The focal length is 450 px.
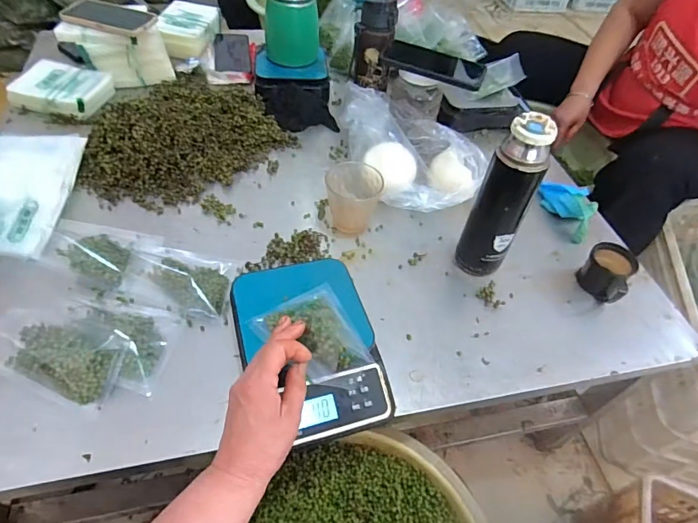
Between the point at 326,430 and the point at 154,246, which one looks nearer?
the point at 326,430

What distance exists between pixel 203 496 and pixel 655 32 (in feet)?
3.798

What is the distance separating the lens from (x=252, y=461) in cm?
37.1

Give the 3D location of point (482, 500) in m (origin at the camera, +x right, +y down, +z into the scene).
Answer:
(0.261, 0.465, 0.867)

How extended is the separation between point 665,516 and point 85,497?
2.985ft

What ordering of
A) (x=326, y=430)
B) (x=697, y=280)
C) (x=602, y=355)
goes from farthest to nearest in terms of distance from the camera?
(x=697, y=280), (x=602, y=355), (x=326, y=430)

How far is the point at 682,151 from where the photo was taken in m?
0.858

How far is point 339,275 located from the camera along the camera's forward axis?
563mm

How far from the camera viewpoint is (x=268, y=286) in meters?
0.545

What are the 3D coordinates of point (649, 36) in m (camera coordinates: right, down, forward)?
(0.640, -0.481, 0.950)

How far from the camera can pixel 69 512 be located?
2.021ft

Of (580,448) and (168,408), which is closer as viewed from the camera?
(168,408)

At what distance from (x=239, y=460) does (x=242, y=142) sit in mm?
563

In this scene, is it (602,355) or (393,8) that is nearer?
(602,355)

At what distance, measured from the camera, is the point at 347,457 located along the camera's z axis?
1.924ft

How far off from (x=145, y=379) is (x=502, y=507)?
72.3cm

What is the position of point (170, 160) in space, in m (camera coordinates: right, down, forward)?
(-0.285, -0.162, 0.711)

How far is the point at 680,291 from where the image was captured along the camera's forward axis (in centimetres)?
81.7

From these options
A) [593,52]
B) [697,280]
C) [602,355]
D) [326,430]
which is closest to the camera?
[326,430]

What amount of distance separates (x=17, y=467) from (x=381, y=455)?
40.5cm

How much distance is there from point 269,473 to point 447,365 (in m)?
0.264

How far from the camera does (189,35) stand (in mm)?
950

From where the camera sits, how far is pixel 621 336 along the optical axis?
60.8cm
